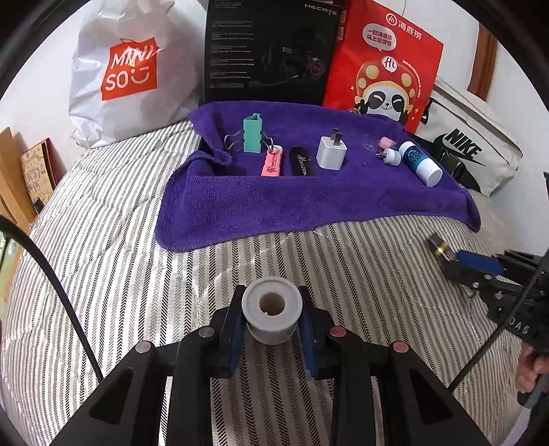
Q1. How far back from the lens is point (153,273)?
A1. 12.9 centimetres

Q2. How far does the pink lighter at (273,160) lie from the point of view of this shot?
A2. 19.5 centimetres

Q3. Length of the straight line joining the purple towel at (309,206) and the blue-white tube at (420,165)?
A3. 21.7 centimetres

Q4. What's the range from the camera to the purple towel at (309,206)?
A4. 15.3 centimetres

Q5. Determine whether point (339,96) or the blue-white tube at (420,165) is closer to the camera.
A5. the blue-white tube at (420,165)

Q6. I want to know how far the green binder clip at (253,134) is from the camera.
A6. 20.6 centimetres

